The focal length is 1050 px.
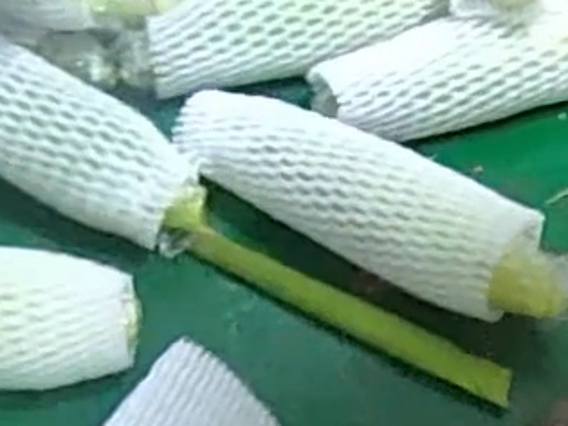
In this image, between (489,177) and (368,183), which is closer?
(368,183)

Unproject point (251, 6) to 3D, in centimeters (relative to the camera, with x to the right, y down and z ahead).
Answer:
(-2.0, -12.7, 65.5)

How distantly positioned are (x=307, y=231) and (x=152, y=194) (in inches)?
3.49

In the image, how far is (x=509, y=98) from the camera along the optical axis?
0.65 meters

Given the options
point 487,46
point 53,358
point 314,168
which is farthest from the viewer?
point 487,46

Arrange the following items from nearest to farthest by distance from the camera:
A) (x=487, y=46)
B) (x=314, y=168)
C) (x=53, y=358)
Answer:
(x=53, y=358) → (x=314, y=168) → (x=487, y=46)

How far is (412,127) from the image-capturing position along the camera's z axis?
2.087 ft

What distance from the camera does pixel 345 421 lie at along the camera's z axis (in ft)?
1.84

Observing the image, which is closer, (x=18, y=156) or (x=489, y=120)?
(x=18, y=156)

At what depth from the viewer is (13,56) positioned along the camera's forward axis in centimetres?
59.1

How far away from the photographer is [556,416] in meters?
0.53

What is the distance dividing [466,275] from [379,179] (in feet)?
0.22

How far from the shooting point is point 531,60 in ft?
2.07

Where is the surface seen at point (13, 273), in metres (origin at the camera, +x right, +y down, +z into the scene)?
(-0.134, 0.030, 0.523)

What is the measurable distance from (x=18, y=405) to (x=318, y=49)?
11.32 inches

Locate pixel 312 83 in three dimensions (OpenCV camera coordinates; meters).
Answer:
(0.018, -0.080, 0.652)

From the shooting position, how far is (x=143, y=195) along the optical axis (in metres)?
0.57

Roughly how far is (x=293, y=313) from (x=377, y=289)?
1.92 inches

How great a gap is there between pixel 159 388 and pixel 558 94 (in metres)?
0.32

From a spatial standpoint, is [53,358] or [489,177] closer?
[53,358]

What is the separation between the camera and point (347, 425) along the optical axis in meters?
0.56

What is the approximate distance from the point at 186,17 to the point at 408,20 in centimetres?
14.0

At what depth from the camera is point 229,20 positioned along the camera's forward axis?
2.147ft
